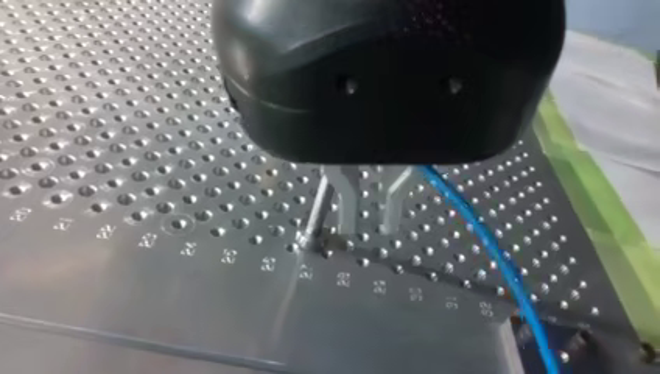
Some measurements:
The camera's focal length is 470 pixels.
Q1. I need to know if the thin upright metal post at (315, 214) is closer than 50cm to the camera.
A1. Yes.

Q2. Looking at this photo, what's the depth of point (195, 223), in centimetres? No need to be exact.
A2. 25cm.

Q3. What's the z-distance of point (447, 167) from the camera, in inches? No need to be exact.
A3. 14in.

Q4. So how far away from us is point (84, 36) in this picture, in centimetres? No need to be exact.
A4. 37cm.

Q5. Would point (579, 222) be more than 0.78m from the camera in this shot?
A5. No.

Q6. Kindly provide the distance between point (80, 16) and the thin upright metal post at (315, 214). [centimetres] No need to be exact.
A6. 29cm.

